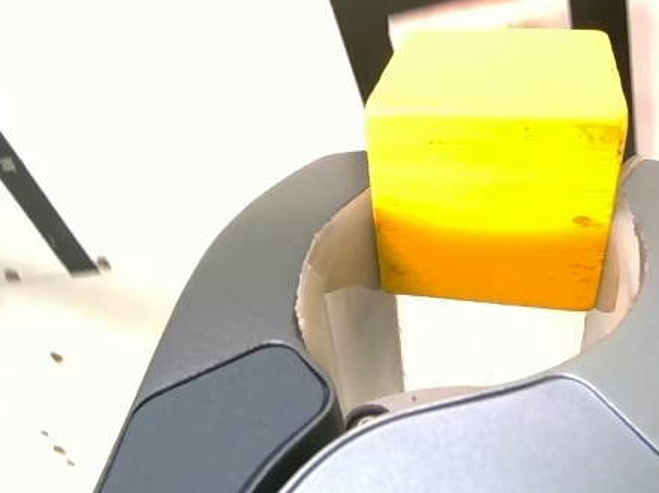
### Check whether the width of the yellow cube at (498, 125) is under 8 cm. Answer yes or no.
Yes

